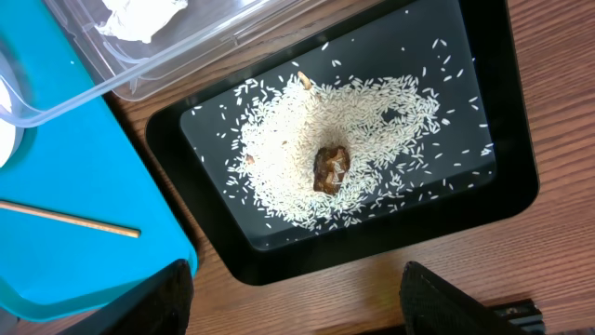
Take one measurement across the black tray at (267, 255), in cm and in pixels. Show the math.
Actual size ≈ 27.7 cm
Edge pixels: (174, 184), (521, 88)
Apparent size = √((521 - 174)² + (184 - 88)²) = 360 px
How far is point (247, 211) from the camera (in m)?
0.31
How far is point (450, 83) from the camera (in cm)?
23.8
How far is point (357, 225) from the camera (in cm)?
29.9
